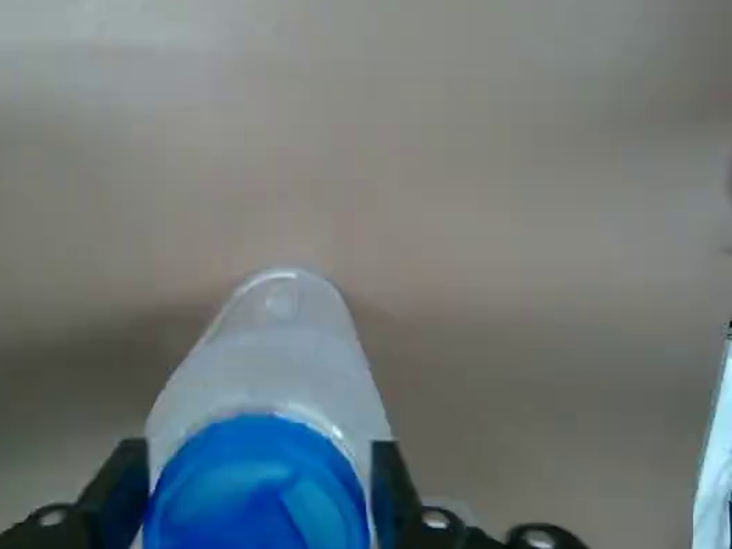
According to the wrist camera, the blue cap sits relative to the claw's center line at 0.6 cm down.
